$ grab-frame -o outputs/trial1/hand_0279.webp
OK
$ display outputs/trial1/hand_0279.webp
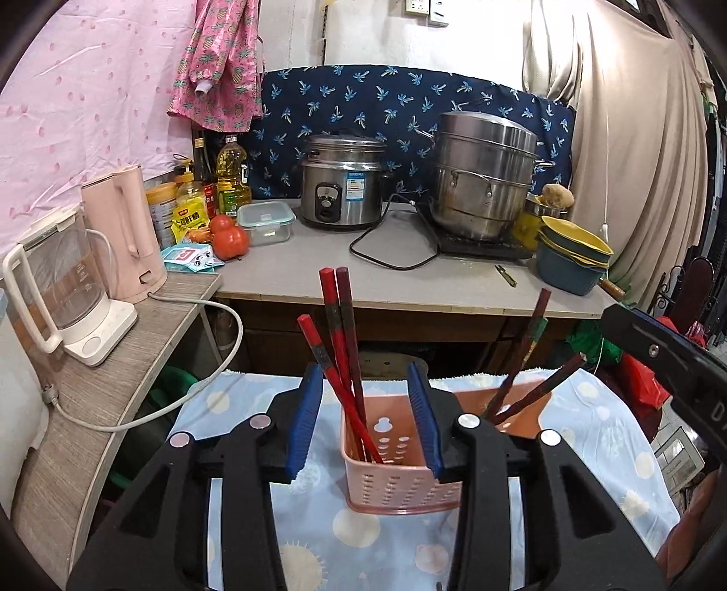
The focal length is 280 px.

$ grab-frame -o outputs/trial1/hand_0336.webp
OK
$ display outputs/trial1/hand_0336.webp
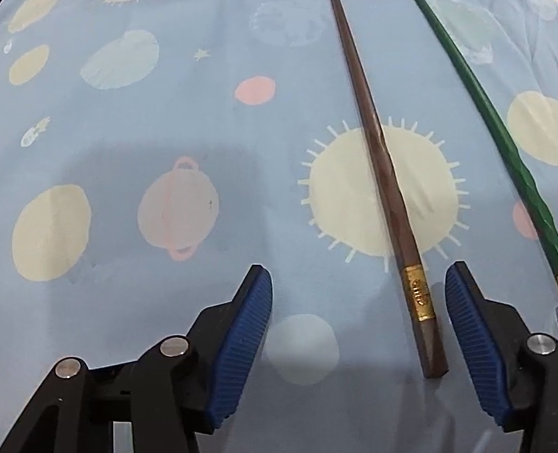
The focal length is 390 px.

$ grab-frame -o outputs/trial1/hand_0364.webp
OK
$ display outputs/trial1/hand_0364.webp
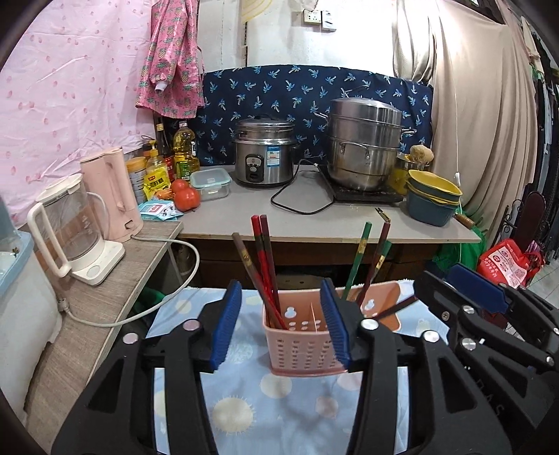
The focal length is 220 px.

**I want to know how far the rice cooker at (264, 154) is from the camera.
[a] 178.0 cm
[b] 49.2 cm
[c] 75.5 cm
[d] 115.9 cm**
[c] 75.5 cm

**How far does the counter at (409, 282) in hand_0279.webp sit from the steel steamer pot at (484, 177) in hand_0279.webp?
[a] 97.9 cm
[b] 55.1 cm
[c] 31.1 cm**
[c] 31.1 cm

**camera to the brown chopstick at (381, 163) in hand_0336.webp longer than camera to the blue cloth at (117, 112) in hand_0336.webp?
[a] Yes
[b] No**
[b] No

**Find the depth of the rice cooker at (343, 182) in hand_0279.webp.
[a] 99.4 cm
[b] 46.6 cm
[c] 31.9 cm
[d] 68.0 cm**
[d] 68.0 cm

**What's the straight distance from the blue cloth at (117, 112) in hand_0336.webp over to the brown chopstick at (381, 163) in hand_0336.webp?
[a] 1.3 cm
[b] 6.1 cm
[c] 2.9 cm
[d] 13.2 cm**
[d] 13.2 cm

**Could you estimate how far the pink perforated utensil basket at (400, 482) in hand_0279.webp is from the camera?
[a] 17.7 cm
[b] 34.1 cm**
[a] 17.7 cm

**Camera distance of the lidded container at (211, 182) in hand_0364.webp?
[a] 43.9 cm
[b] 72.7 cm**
[b] 72.7 cm

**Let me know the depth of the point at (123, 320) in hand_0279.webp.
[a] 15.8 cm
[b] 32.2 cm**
[b] 32.2 cm

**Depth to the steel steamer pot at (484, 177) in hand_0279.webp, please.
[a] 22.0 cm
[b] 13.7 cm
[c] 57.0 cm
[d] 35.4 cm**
[c] 57.0 cm

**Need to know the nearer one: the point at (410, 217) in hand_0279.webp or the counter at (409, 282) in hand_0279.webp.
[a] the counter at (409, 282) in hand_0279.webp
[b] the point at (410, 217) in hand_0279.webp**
[a] the counter at (409, 282) in hand_0279.webp

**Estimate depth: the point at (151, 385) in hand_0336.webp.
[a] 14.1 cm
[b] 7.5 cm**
[b] 7.5 cm

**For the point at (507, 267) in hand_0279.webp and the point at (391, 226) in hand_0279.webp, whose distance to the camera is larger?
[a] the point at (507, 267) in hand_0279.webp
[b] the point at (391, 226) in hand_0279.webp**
[b] the point at (391, 226) in hand_0279.webp

